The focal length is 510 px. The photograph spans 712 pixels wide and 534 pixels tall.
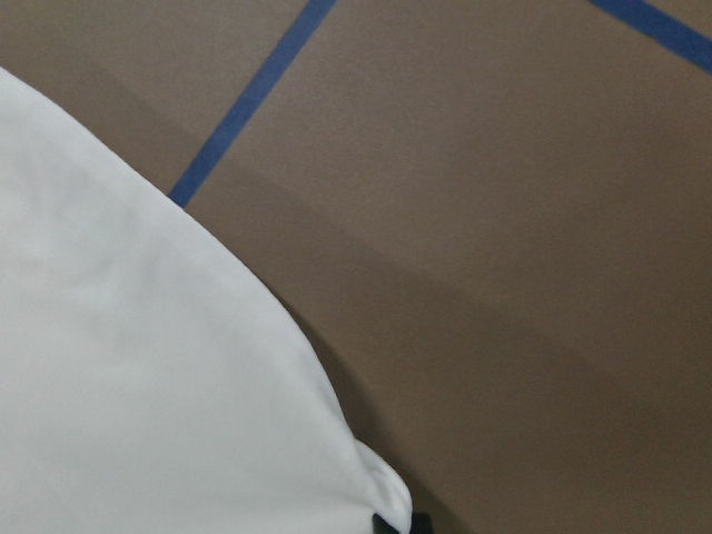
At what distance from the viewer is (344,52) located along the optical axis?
8.12 inches

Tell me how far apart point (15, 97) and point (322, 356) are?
18.0cm

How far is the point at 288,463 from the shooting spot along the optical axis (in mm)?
187

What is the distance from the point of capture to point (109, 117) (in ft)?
0.752

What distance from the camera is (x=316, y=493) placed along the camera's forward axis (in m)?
0.183

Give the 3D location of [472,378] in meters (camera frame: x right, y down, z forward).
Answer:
(0.041, 0.041, 0.186)

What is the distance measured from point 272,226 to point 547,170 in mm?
107

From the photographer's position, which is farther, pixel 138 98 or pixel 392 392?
pixel 138 98

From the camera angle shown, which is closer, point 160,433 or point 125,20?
point 160,433

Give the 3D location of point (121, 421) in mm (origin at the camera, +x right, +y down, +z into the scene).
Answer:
(-96, 64, 210)

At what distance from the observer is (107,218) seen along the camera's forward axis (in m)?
0.213

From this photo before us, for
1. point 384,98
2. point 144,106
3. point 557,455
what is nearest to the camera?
point 557,455

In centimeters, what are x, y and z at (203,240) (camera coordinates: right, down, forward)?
(-6.1, -1.0, 20.5)

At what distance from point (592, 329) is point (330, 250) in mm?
99

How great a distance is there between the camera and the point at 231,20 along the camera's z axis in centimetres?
21.9

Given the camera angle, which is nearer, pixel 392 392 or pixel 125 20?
pixel 392 392

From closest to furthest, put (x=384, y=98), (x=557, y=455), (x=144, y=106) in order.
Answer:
1. (x=557, y=455)
2. (x=384, y=98)
3. (x=144, y=106)

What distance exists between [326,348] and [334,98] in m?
0.099

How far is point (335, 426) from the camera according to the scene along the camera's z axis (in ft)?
0.590

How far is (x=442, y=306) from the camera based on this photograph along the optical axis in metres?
0.190

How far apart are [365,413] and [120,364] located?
0.339 ft

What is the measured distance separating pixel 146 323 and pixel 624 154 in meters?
0.192

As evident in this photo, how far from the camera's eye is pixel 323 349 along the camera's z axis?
19.9 centimetres
